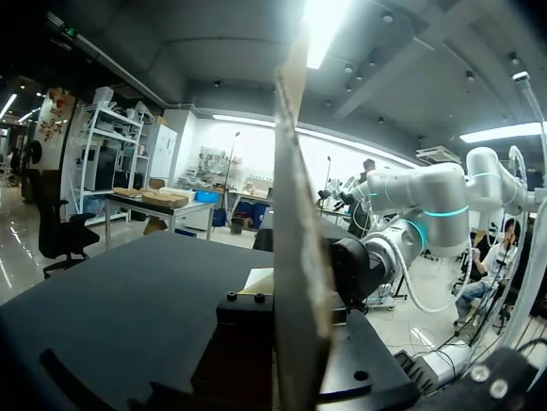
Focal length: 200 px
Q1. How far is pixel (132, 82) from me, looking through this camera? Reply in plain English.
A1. Maybe 2.49 m.

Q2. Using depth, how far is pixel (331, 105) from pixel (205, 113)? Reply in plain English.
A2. Around 3.10 m, point to point.

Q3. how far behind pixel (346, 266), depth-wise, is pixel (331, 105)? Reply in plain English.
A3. It's 3.82 m deeper.

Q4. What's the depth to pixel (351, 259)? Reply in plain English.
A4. It's 0.28 m away.

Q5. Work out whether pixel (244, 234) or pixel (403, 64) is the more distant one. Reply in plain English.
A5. It's pixel (244, 234).

